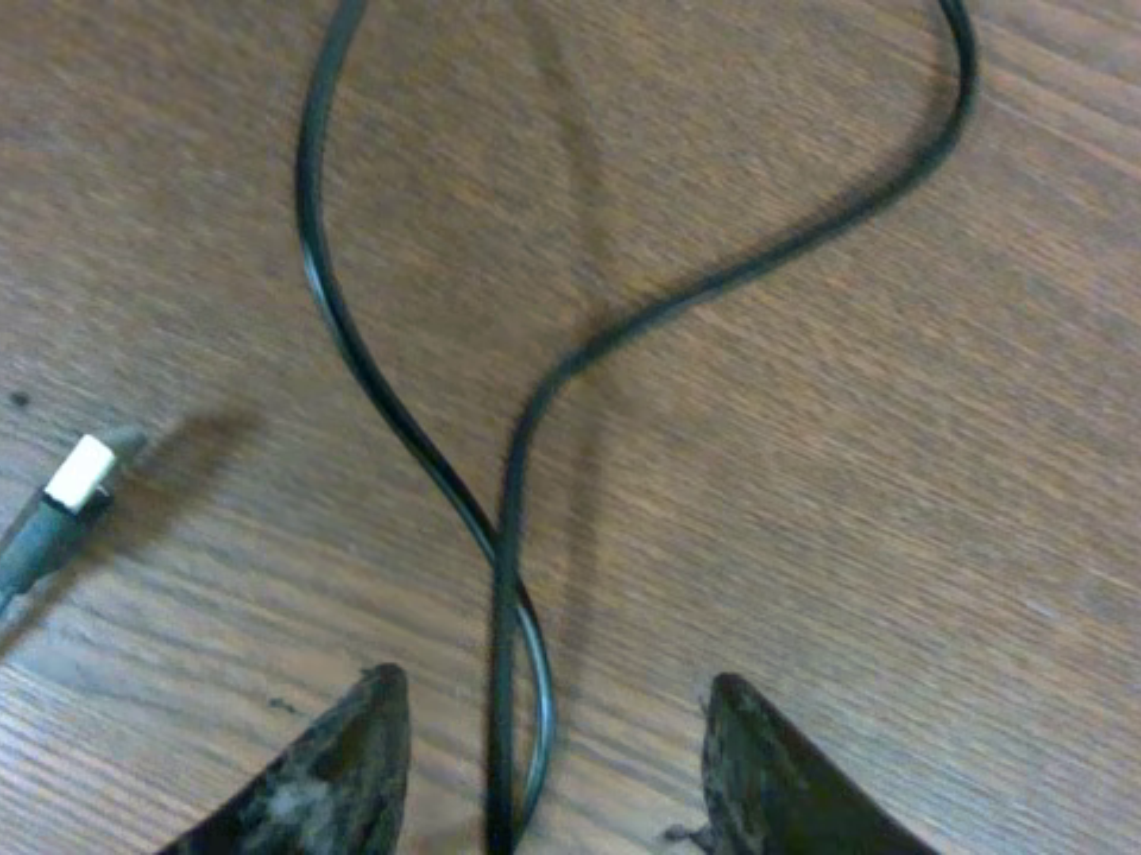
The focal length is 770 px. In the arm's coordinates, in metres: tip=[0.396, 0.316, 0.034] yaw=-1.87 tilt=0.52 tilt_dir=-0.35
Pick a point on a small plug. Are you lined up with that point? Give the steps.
Small plug: pixel (60, 514)
Where the gripper would land: (556, 642)
Error right in the picture ≈ -0.082 m
Error up in the picture ≈ 0.022 m
Picture right, in the arm's axes = (cos(yaw), sin(yaw)) = (cos(-1.87), sin(-1.87)) = (-0.295, -0.956)
Picture up, in the arm's axes = (-sin(yaw), cos(yaw)) = (0.956, -0.295)
Move = error right × picture right + error up × picture up = -0.082 × (-0.295, -0.956) + 0.022 × (0.956, -0.295) = (0.045, 0.072) m
Goal = tip + move = (0.396, 0.316) + (0.045, 0.072) = (0.441, 0.388) m
Length of the move = √(0.045² + 0.072²) = 0.085 m
Lined up (within 0.02 m)? 0.085 ≥ 0.02, so no
